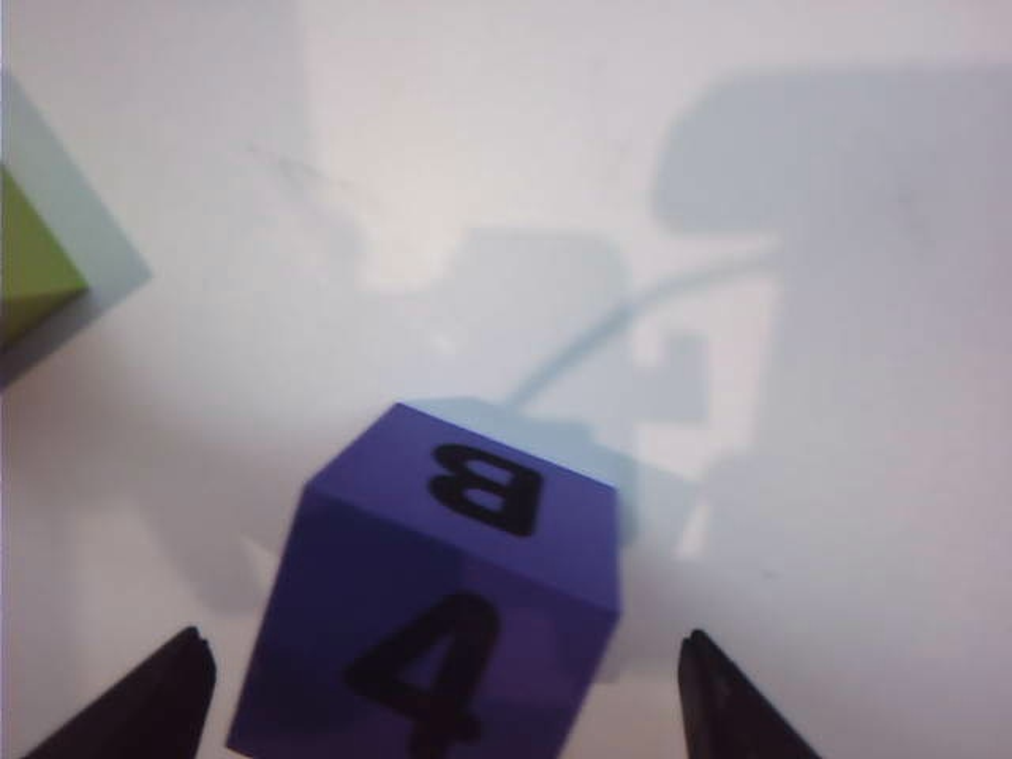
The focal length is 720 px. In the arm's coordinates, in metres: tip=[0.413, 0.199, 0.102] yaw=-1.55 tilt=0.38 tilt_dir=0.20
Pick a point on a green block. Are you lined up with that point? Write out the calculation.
Green block: pixel (43, 280)
Going straight down, the gripper lands at: (459, 620)
Gap right in the picture ≈ -0.092 m
Gap up in the picture ≈ 0.046 m
Picture right, in the arm's axes = (cos(yaw), sin(yaw)) = (cos(-1.55), sin(-1.55)) = (0.021, -1.000)
Picture up, in the arm's axes = (-sin(yaw), cos(yaw)) = (1.000, 0.021)
Move = gap right × picture right + gap up × picture up = -0.092 × (0.021, -1.000) + 0.046 × (1.000, 0.021) = (0.044, 0.093) m
New position = tip + move = (0.413, 0.199) + (0.044, 0.093) = (0.457, 0.292) m
Length of the move = √(0.044² + 0.093²) = 0.103 m
Lined up (within 0.02 m)? 0.103 ≥ 0.02, so no
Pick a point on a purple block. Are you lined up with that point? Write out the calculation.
Purple block: pixel (440, 617)
Going straight down, the gripper lands at: (459, 620)
Gap right in the picture ≈ -0.003 m
Gap up in the picture ≈ 0.000 m
Picture right, in the arm's axes = (cos(yaw), sin(yaw)) = (cos(-1.55), sin(-1.55)) = (0.021, -1.000)
Picture up, in the arm's axes = (-sin(yaw), cos(yaw)) = (1.000, 0.021)
Move = gap right × picture right + gap up × picture up = -0.003 × (0.021, -1.000) + 0.000 × (1.000, 0.021) = (0.000, 0.003) m
New position = tip + move = (0.413, 0.199) + (0.000, 0.003) = (0.413, 0.202) m
Length of the move = √(0.000² + 0.003²) = 0.003 m
Lined up (within 0.02 m)? 0.003 < 0.02, so yes
